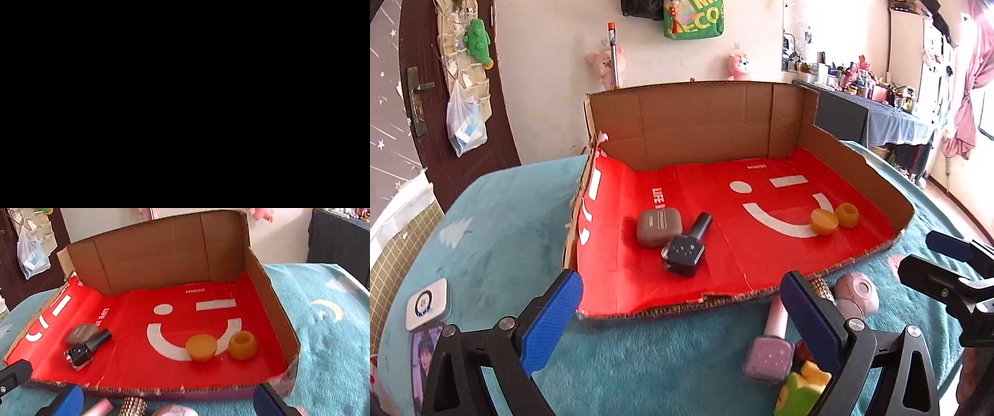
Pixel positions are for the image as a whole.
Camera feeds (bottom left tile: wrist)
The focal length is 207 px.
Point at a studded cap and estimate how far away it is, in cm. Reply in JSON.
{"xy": [132, 411], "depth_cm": 18.4}
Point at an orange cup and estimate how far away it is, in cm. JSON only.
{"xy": [240, 345], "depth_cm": 22.2}
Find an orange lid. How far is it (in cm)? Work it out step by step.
Location: (201, 347)
Endpoints: (185, 347), (216, 347)
Span in pixels = 216 - 185 = 31 px
Actual span ≈ 3.6 cm
Distance from the camera = focal length × actual span / span in pixels = 207 × 3.6 / 31 = 24.0 cm
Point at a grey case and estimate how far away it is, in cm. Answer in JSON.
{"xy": [84, 333], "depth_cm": 30.6}
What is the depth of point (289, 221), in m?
1.12
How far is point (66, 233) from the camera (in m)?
1.34
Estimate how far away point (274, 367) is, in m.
0.19
